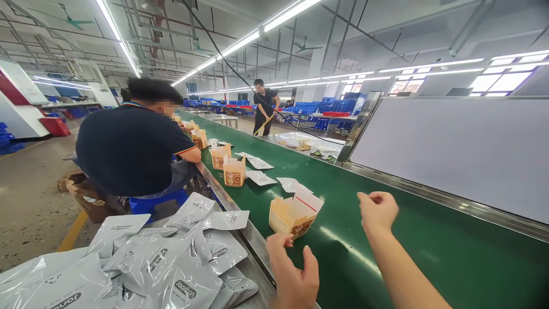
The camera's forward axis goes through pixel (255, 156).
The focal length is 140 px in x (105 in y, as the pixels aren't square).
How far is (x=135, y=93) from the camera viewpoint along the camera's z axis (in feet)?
2.010

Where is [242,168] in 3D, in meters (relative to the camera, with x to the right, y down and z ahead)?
(-0.051, 0.061, 0.534)

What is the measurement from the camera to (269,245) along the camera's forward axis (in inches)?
9.09

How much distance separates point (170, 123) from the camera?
680mm

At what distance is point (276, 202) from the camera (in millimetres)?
307

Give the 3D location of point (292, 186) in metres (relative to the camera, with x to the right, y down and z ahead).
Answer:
(0.144, 0.152, 0.523)

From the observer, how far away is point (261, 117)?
110.22 inches

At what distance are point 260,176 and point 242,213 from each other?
0.246 metres

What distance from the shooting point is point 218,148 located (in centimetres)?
66.4

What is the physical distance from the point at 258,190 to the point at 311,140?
3.076 ft

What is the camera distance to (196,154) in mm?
740

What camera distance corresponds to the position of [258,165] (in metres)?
0.705

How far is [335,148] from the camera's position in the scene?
1086 mm

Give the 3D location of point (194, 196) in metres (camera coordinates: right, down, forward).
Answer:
(-0.205, 0.176, 0.453)

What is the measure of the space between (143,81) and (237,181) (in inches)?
28.05
